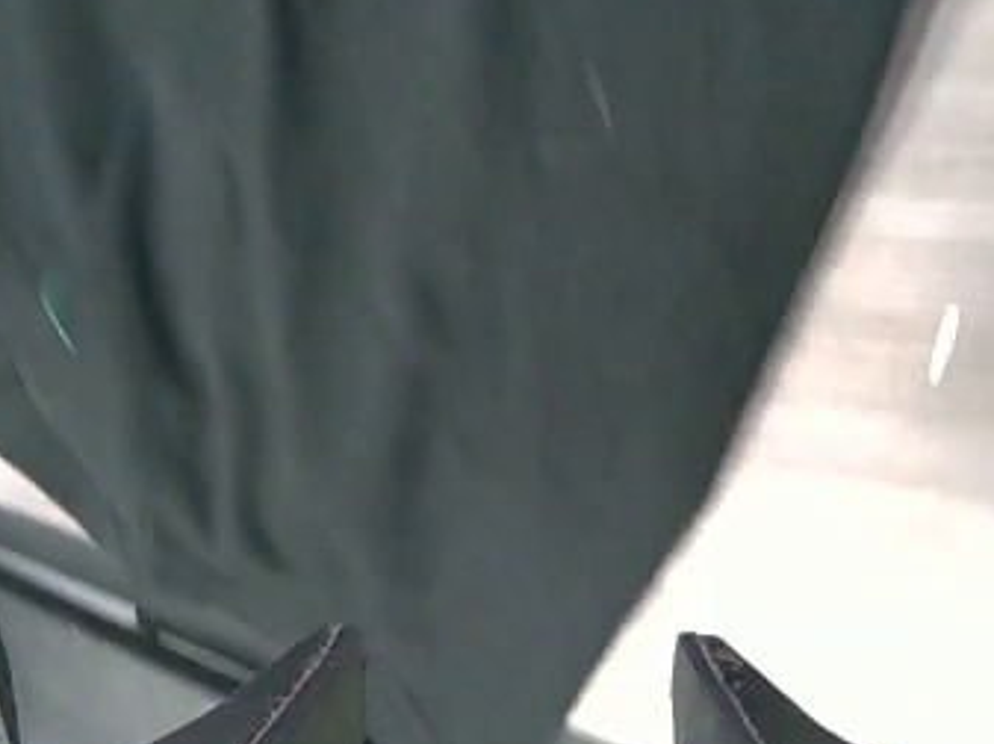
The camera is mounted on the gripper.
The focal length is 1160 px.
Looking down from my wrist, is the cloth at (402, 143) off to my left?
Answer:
Yes.
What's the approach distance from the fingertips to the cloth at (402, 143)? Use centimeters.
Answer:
10.2
